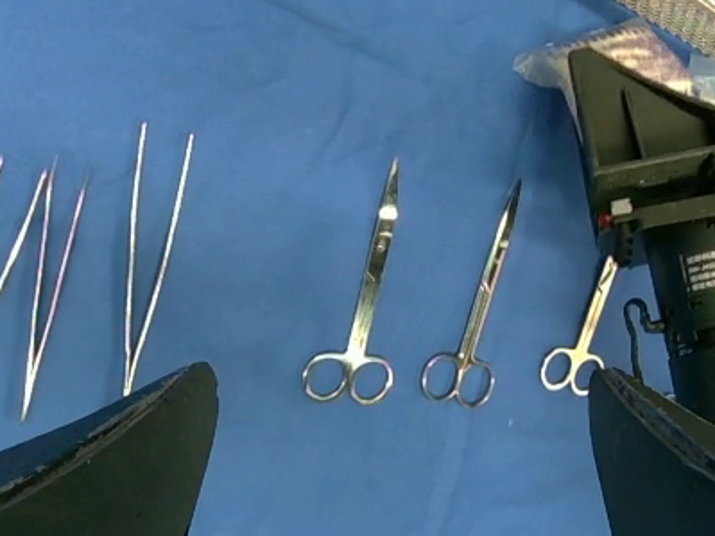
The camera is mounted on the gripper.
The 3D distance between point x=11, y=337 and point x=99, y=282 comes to 42 mm.
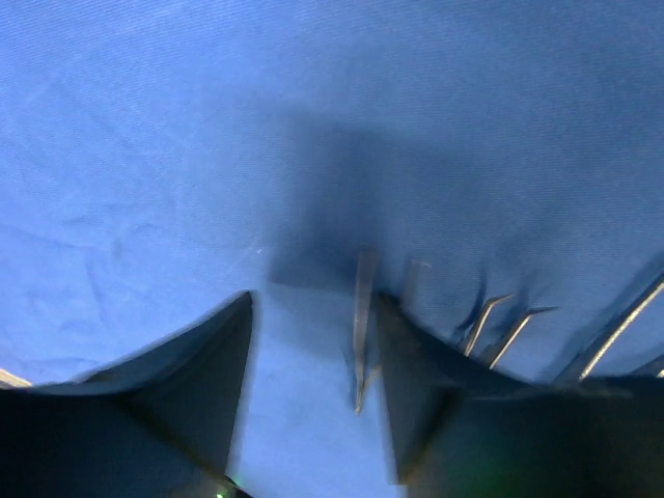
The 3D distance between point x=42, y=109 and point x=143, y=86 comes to 50 mm.
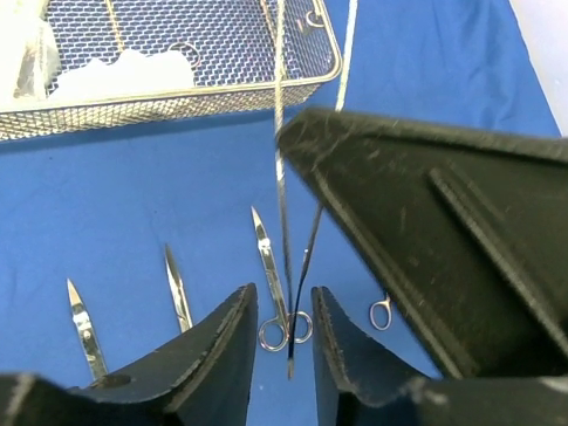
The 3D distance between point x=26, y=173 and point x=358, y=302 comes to 317 mm.
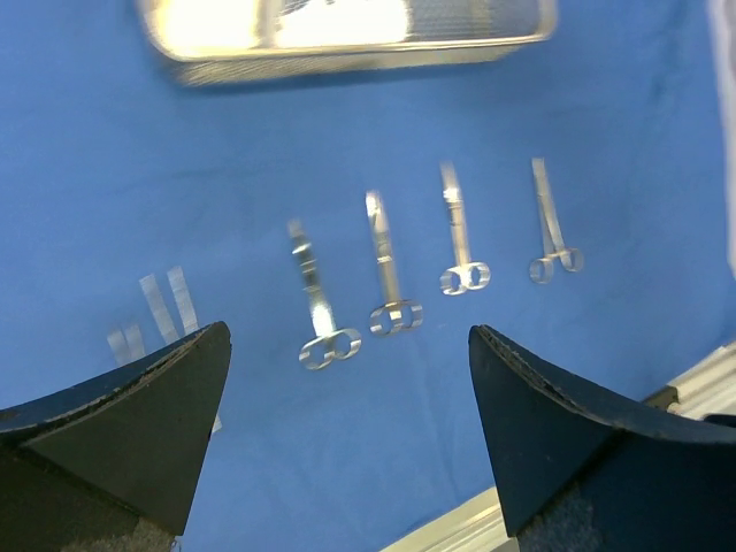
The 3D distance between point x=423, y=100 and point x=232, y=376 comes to 313 mm.
